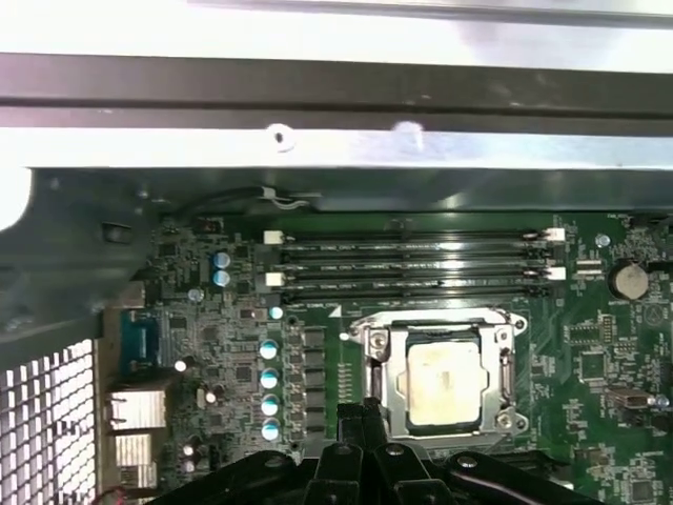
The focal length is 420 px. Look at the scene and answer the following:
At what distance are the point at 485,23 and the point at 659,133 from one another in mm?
40

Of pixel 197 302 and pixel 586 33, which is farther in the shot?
pixel 197 302

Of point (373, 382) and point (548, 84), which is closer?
point (548, 84)

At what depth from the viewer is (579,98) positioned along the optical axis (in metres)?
0.077

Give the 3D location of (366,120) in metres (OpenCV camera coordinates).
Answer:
(0.006, -0.024, 0.074)

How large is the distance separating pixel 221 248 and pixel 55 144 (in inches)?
5.90

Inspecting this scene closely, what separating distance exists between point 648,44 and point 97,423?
219 mm

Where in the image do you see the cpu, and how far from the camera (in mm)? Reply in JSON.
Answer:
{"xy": [442, 379], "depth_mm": 220}

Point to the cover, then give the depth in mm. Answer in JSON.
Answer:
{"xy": [376, 367], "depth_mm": 220}

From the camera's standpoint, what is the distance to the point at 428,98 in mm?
74

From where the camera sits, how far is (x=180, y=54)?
0.230 feet

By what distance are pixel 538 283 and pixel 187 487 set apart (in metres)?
0.200

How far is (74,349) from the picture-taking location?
16.1cm

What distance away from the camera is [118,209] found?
13.5 centimetres

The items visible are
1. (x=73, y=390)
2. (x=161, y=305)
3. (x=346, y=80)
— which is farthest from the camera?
(x=161, y=305)

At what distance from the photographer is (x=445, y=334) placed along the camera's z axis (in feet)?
0.732

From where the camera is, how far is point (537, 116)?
7.7cm

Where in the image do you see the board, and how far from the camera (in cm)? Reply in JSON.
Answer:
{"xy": [598, 357], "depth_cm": 23.9}

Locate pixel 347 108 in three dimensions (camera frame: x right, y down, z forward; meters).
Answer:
(0.002, -0.026, 0.074)

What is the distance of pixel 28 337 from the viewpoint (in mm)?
131
